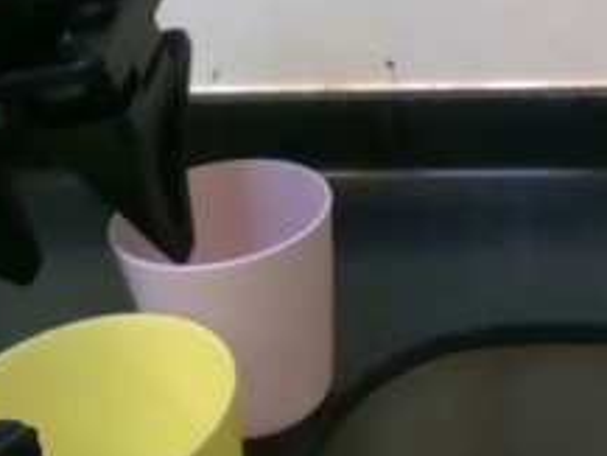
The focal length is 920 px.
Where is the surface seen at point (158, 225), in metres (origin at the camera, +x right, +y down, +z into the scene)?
(-0.043, -0.001, 0.300)

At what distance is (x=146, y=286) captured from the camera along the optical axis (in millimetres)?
316

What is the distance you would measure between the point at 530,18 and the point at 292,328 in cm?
23.0

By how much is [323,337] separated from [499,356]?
8.0 cm

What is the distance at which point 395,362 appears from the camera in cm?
37.1

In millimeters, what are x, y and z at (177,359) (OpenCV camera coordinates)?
(-34, 37, 278)

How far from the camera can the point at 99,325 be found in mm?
280

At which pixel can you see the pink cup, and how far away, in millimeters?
[247,325], 315 millimeters

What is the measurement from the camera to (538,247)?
1.382 feet

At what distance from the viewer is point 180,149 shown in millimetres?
322

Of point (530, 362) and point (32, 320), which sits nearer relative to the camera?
point (530, 362)

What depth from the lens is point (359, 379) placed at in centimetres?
36.5

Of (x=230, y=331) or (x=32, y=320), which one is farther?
(x=32, y=320)

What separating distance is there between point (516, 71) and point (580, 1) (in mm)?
51

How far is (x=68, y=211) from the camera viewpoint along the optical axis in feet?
1.73

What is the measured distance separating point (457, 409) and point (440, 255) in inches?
3.40

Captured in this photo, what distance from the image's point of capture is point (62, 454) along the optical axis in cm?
28.2

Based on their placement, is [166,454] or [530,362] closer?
[166,454]
